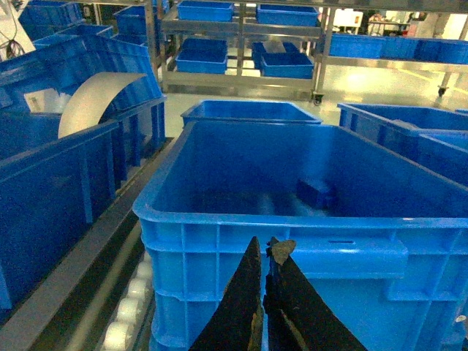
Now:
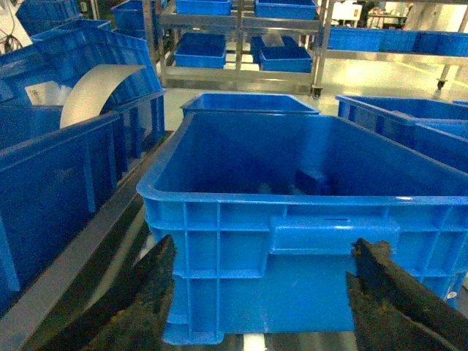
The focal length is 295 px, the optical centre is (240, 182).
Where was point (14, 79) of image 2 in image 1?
[13, 86]
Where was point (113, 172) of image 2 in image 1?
[112, 180]
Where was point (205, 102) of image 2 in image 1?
[205, 110]
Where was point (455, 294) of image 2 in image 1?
[464, 317]
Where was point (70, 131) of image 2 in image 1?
[67, 141]
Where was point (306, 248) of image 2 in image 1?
[309, 272]
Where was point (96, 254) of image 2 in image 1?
[92, 268]
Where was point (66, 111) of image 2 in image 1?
[64, 120]
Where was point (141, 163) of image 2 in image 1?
[141, 170]
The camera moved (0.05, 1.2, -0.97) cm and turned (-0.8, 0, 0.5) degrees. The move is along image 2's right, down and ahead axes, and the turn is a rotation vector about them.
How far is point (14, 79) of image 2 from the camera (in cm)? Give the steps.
In image 1: (13, 86)
Lens distortion: small
Without the rotation = (13, 86) rotated by (0.8, 0, -0.5) degrees = (11, 83)
Disparity in y = 83 − 79 = 4 px, too small to triangulate
Depth ≈ 60.2 cm
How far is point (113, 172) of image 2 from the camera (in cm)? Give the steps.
In image 1: (112, 180)
Lens distortion: small
Without the rotation = (112, 180) rotated by (0.8, 0, -0.5) degrees = (112, 177)
Disparity in y = 177 − 172 = 5 px, too small to triangulate
Depth ≈ 58.5 cm
